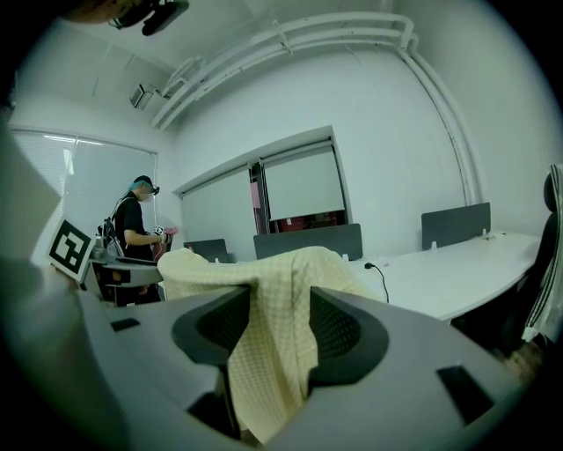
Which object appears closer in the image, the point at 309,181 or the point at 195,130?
the point at 309,181

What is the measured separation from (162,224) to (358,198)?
2241 millimetres

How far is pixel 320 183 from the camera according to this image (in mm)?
1095

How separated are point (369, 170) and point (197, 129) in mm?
2042

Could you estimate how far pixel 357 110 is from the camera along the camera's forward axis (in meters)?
0.764

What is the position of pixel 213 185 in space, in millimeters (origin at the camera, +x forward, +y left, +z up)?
(1472, 809, 445)

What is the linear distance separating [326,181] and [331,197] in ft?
0.488

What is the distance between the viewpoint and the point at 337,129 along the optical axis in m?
0.839

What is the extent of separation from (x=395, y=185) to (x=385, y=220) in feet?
0.835

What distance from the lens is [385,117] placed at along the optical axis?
0.691 m

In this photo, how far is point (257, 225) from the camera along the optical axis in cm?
129.8

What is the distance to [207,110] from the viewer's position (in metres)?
1.345

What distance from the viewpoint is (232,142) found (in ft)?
3.885

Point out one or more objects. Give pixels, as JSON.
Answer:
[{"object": "clothing", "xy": [295, 265]}]

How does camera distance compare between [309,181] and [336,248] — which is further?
[309,181]

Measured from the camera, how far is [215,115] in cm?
128.3

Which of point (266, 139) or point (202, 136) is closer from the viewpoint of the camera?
point (266, 139)

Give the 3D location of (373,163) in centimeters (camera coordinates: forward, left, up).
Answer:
(77.1, -64.4, 41.0)
